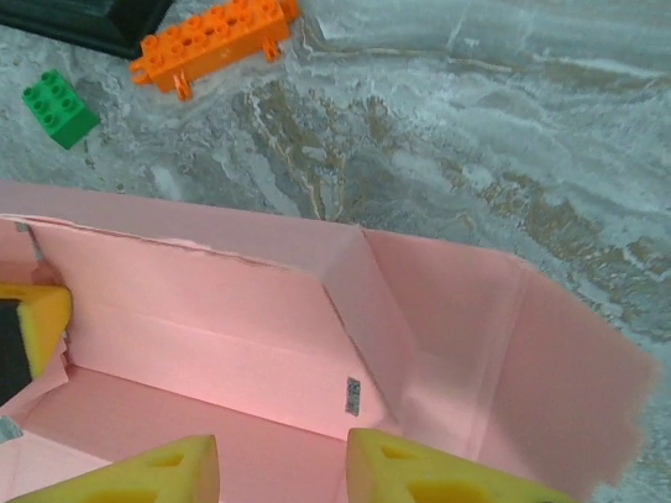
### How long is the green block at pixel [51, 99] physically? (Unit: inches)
2.0 inches

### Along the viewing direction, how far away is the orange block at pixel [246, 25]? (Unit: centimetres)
30.5 centimetres

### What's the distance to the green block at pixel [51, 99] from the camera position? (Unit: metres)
0.331 metres

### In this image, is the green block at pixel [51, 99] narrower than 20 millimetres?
No

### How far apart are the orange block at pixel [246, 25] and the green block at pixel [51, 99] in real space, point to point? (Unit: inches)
5.7 inches

